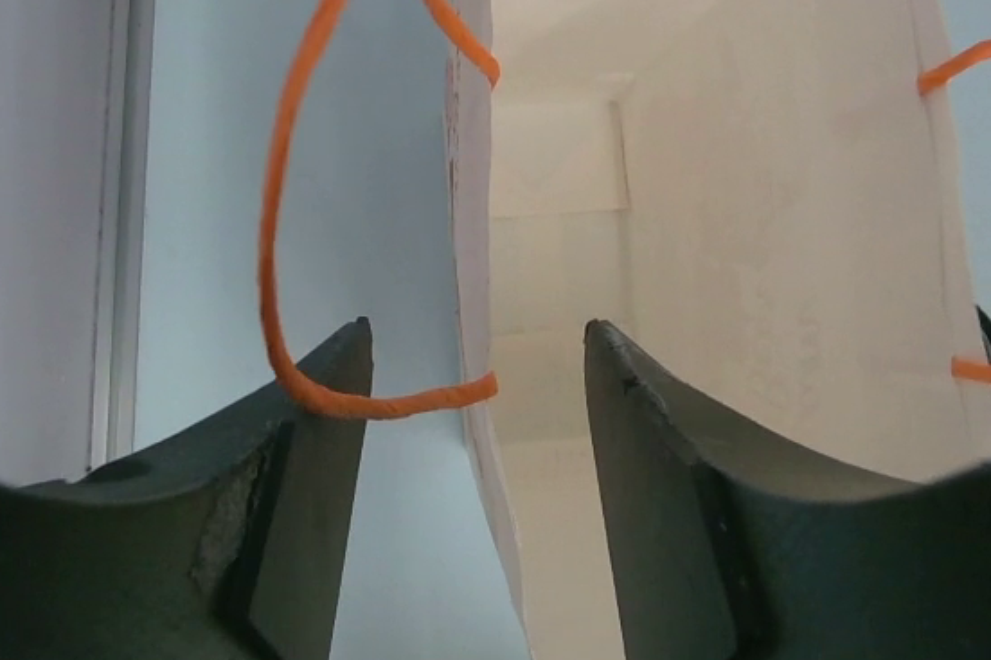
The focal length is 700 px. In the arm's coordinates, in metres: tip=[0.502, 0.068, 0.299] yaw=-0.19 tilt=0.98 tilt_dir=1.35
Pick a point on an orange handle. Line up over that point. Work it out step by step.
Orange handle: pixel (303, 392)
Going straight down, the gripper lands at: (461, 321)
Error right in the image ≈ -0.026 m
Error up in the image ≈ -0.007 m
Image right, in the arm's axes = (cos(yaw), sin(yaw)) = (cos(-0.19), sin(-0.19)) = (0.982, -0.189)
Image up, in the arm's axes = (-sin(yaw), cos(yaw)) = (0.189, 0.982)
Move = error right × image right + error up × image up = -0.026 × (0.982, -0.189) + (-0.007) × (0.189, 0.982) = (-0.027, -0.002) m
Goal = tip + move = (0.502, 0.068) + (-0.027, -0.002) = (0.475, 0.066) m
Length of the move = √((-0.027)² + (-0.002)²) = 0.027 m
Lined up before moving (within 0.02 m)? 0.027 ≥ 0.02, so no
